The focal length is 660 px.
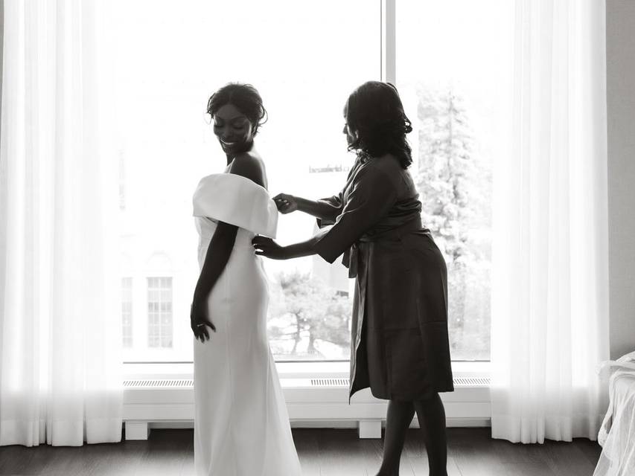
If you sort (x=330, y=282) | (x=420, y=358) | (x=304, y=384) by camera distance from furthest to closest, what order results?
(x=304, y=384), (x=330, y=282), (x=420, y=358)

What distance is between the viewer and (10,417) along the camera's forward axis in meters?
2.90

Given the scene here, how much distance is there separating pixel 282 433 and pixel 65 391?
1.26 meters

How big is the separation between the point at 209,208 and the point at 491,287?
1590mm

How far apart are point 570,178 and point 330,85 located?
1.21m

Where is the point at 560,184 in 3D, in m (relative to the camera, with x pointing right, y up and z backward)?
(1.08, 0.24, -2.87)

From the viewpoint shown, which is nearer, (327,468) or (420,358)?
(420,358)

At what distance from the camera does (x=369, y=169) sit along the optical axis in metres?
2.07

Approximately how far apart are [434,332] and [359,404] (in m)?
1.03

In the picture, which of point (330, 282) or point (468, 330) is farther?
point (468, 330)

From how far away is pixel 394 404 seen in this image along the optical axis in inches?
88.7

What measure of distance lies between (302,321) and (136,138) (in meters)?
1.20

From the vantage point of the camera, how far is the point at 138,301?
3199 millimetres

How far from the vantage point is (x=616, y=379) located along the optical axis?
8.19 feet

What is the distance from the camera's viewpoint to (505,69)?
2.88m

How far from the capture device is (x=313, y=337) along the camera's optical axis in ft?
10.7

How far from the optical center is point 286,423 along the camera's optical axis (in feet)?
7.15

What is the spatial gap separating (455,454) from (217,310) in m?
1.36

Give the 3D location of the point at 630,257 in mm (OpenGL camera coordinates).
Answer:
(1432, -90, -2967)

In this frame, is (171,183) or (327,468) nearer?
(327,468)

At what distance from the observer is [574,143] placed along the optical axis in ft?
9.58

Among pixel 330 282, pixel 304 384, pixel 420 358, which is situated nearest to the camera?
pixel 420 358

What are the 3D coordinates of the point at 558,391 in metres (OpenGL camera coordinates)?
(1.08, -0.69, -2.91)
